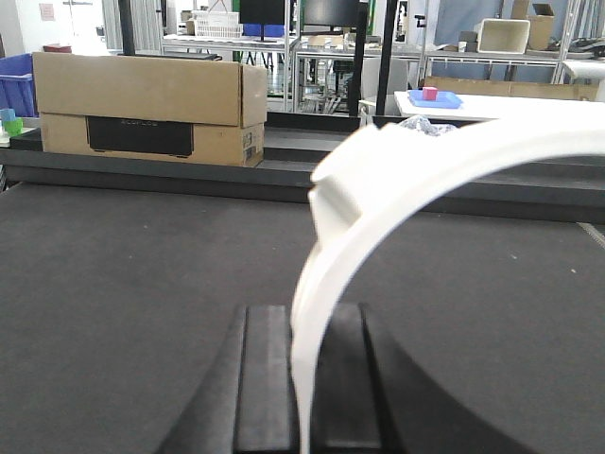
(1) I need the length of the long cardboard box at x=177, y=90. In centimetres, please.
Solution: It measures roughly 48.8 cm.
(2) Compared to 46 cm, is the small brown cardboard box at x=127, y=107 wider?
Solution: no
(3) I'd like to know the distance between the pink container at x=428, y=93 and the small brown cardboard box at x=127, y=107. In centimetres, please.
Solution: That's roughly 155.1 cm.
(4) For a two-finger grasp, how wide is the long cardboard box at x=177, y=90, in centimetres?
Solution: Something like 12.7 cm.
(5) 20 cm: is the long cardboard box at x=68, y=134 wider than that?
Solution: no
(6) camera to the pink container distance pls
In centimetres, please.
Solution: Roughly 217.8 cm.
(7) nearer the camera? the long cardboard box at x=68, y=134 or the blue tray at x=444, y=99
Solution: It's the long cardboard box.
